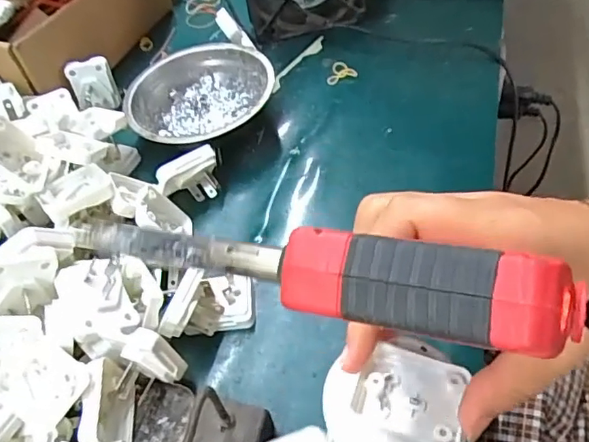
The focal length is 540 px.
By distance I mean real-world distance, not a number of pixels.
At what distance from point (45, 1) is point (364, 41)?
307mm

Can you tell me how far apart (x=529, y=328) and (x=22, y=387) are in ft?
0.840

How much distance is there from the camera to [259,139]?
0.459m

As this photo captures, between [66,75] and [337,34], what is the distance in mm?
258

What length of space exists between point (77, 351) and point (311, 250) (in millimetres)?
210

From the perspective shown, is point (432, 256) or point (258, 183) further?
point (258, 183)

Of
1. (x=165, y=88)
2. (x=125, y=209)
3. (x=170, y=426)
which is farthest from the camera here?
(x=165, y=88)

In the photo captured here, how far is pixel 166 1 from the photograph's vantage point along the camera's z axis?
600 millimetres

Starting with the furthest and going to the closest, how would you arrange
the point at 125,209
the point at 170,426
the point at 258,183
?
1. the point at 258,183
2. the point at 125,209
3. the point at 170,426

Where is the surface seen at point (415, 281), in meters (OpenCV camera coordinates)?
(0.035, 0.017, 0.154)

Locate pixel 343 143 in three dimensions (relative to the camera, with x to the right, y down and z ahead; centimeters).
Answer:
(4.2, -6.5, 45.3)

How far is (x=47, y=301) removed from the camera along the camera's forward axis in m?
0.323

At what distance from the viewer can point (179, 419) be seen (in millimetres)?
306

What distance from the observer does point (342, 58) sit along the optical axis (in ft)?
1.687

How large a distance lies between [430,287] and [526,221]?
72mm

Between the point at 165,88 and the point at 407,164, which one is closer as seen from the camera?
the point at 407,164

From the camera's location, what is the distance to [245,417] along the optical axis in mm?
289

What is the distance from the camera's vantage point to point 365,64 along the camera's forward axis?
1.663 ft

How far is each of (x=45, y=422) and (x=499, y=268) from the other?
0.806 ft

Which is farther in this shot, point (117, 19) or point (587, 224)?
point (117, 19)

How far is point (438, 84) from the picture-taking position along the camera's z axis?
48.7cm

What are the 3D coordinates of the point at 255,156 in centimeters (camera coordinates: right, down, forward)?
(-3.3, -5.5, 45.3)

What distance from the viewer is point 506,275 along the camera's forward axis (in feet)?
0.480
